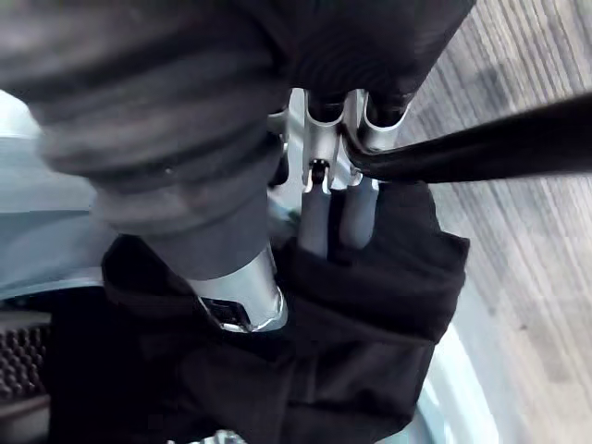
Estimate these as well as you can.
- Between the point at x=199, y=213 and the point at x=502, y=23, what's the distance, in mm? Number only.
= 364
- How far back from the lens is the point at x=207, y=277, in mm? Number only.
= 98
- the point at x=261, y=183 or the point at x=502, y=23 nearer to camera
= point at x=261, y=183
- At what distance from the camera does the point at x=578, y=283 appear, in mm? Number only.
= 363
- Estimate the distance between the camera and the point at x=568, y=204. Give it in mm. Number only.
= 325
